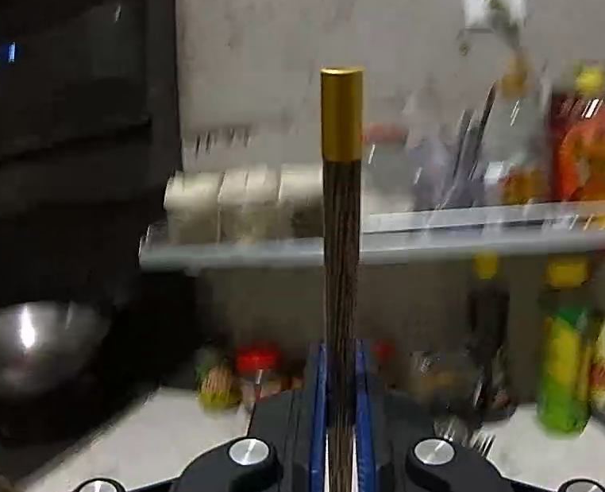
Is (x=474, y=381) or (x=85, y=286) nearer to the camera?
(x=474, y=381)

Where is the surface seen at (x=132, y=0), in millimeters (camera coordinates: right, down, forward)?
(-289, -402, 704)

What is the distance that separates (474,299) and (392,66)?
1.152ft

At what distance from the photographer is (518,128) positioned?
1.842ft

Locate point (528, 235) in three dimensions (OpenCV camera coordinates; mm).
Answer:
(259, -11, 521)

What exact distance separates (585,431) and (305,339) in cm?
45.1

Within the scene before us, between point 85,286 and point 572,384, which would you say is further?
point 85,286

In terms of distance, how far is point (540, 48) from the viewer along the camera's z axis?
588 millimetres

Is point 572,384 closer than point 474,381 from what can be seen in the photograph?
Yes

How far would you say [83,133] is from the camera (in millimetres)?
783

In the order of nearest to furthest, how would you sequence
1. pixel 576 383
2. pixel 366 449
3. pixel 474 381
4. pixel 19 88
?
pixel 366 449
pixel 576 383
pixel 474 381
pixel 19 88

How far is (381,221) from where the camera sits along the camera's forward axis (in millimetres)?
596

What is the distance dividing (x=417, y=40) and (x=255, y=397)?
0.587 m

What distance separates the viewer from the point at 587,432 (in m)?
0.558

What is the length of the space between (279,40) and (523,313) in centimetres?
54.4

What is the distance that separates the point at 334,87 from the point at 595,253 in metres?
0.626

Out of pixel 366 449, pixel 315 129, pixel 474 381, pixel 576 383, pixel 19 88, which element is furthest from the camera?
pixel 19 88

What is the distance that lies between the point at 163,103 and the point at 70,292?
43.3cm

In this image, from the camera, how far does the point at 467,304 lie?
0.673 metres

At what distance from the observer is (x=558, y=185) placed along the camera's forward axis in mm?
561

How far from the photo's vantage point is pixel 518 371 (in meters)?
0.648

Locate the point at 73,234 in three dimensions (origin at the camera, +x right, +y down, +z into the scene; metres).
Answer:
(-0.444, -0.019, 0.873)

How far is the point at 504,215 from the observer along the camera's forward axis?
0.549 m
